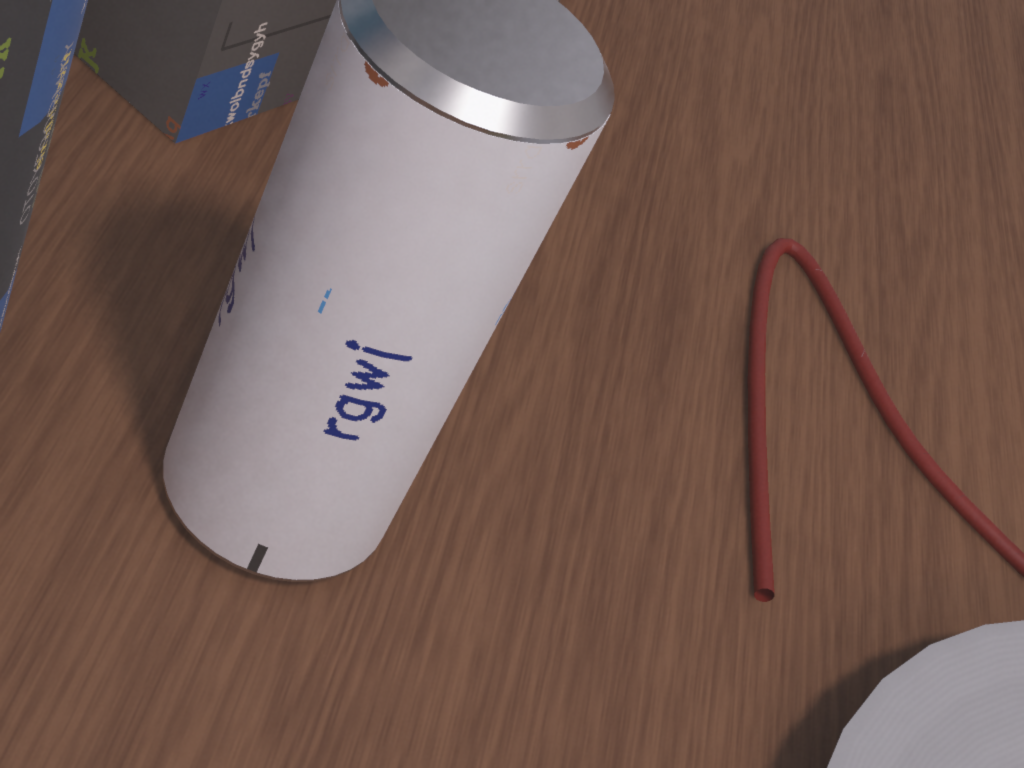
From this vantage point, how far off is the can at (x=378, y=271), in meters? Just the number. 0.294
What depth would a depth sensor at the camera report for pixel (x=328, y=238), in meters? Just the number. 0.294
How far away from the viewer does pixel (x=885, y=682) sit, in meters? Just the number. 0.379
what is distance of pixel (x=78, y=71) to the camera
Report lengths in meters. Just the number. 0.456
